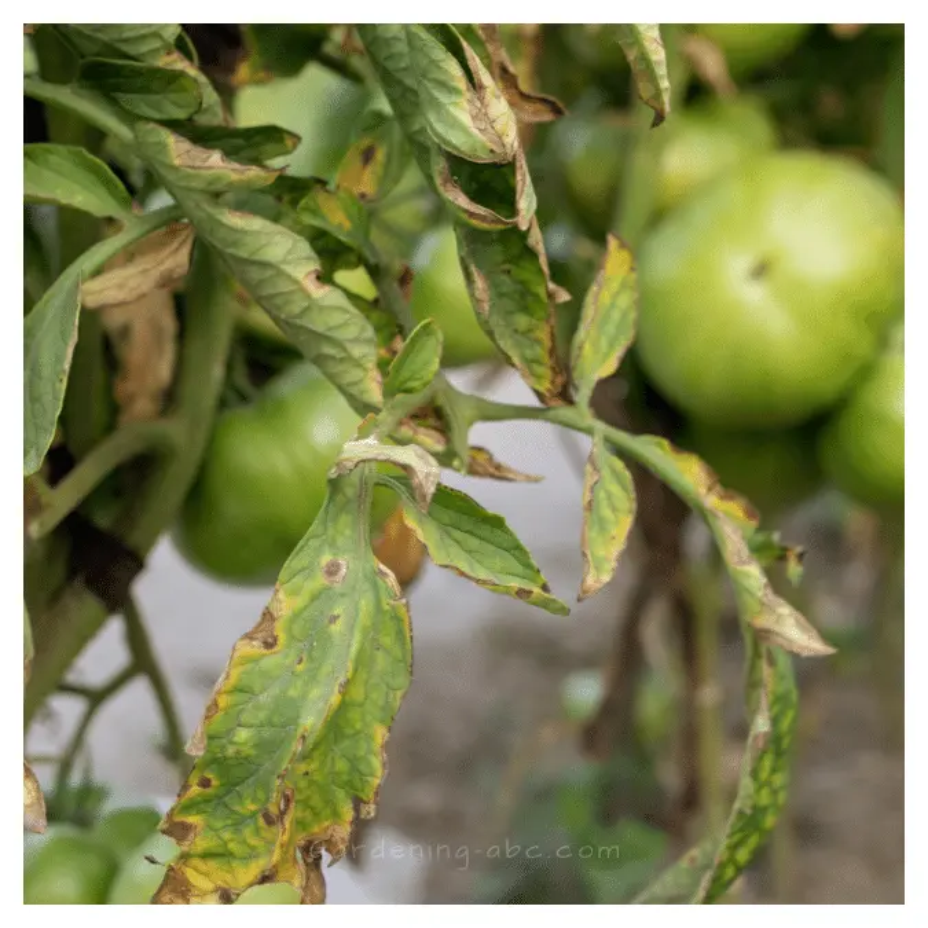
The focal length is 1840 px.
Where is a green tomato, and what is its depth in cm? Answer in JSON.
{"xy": [771, 289], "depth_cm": 51.6}
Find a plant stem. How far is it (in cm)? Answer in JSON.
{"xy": [153, 677], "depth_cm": 51.5}
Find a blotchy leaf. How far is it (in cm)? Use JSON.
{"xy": [294, 721], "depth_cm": 33.8}
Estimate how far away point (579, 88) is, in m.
0.621
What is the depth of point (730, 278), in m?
0.520
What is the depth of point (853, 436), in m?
0.530
